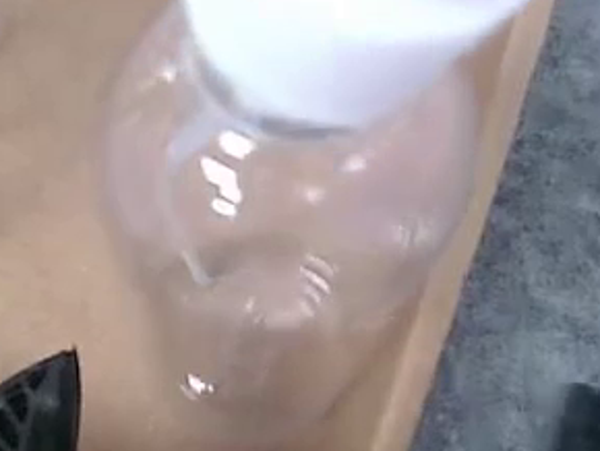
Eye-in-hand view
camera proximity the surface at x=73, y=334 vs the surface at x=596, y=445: the surface at x=596, y=445
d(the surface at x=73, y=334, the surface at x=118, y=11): 8.0cm
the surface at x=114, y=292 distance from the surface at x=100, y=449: 3.2cm
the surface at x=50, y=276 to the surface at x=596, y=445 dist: 12.1cm
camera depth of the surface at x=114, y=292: 19.2cm
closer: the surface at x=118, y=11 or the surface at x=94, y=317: the surface at x=94, y=317
